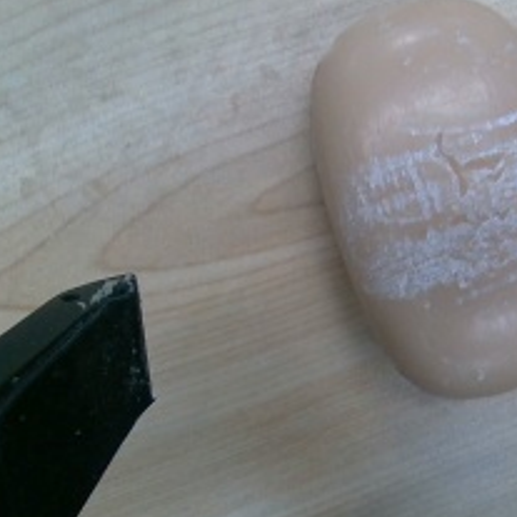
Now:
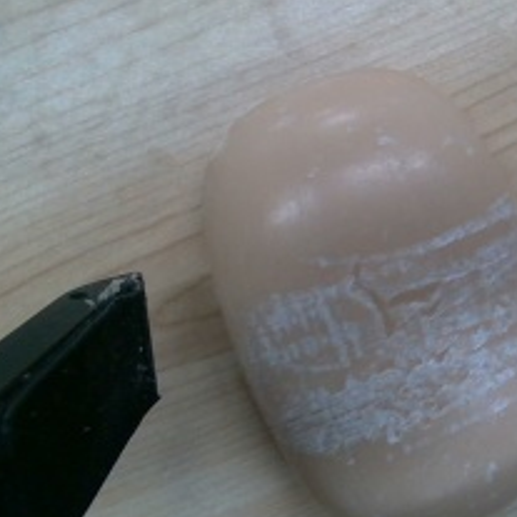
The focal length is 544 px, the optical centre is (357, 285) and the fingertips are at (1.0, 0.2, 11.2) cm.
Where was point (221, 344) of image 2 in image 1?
[311, 229]
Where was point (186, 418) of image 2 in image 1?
[274, 296]
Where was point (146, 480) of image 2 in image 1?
[234, 351]
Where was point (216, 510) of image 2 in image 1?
[293, 383]
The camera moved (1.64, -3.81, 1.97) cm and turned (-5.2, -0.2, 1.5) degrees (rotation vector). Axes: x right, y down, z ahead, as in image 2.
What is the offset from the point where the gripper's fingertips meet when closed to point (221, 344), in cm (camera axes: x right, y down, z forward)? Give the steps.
In image 1: (311, 229)
Lens distortion: small
Corrected for the turn = (311, 229) rotated by (5.2, 0.2, -1.5) degrees = (310, 180)
Parallax in y = 180 - 344 = -164 px
Pixels from centre = 180 - 285 = -105 px
Depth = (focal length · move down - pixels from centre · move ahead) / parallax = (544 · (-3.81) - (-105) · 1.97) / (-164) = (-2072.64 - (-206.85)) / (-164) = -1865.79 / (-164) = 11.4 cm
Right of the camera = (x - centre x) · depth / focal length = (221 - 357) · 11.4 / 544 = -2.9 cm
Down from the camera = (y - centre y) · depth / focal length = (344 - 285) · 11.4 / 544 = 1.2 cm
Offset = (right, down, depth) - fingertips = (-2.9, 1.2, 11.4) - (1.0, 0.2, 11.2) = (-3.9, 1.0, 0.2) cm
Would closing now pinch that exact spot? maybe
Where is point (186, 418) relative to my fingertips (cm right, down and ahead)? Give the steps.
In image 1: (274, 296)
Lens distortion: small
Corrected for the turn = (274, 296) rotated by (5.2, 0.2, -1.5) degrees = (275, 249)
Parallax in y = 249 - 418 = -169 px
Pixels from centre = 249 - 285 = -36 px
Depth = (focal length · move down - pixels from centre · move ahead) / parallax = (544 · (-3.81) - (-36) · 1.97) / (-169) = (-2072.64 - (-70.92)) / (-169) = -2001.72 / (-169) = 11.8 cm
Right of the camera = (x - centre x) · depth / focal length = (186 - 357) · 11.8 / 544 = -3.7 cm
Down from the camera = (y - centre y) · depth / focal length = (418 - 285) · 11.8 / 544 = 2.9 cm
Offset = (right, down, depth) - fingertips = (-3.7, 2.9, 11.8) - (1.0, 0.2, 11.2) = (-4.7, 2.7, 0.6) cm
Would closing now pinch that exact spot? no
